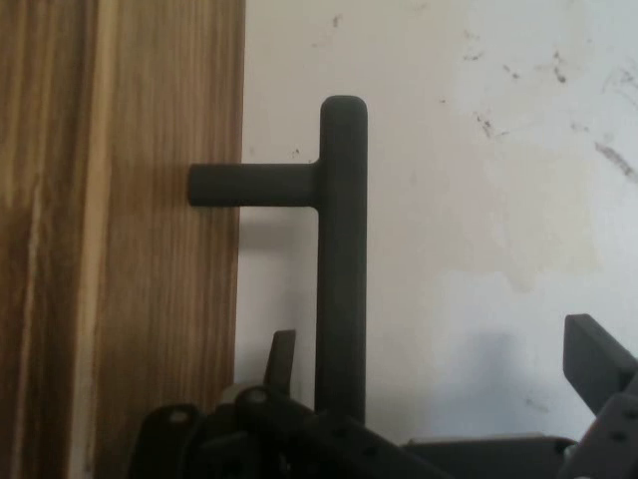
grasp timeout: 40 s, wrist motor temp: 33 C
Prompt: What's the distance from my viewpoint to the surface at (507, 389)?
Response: 235mm

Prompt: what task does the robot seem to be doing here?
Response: It looks like it's reaching for a bar handle, probably to open or close something.

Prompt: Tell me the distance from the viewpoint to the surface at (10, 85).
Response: 122mm

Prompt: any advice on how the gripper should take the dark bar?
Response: close the jaws across its narrow width

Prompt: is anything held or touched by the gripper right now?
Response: can't tell, the jaws hide part of the view

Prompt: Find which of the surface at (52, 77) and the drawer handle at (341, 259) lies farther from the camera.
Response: the drawer handle at (341, 259)

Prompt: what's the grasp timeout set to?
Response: The grasp timeout is 40 s.

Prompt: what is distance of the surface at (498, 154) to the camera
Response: 247mm

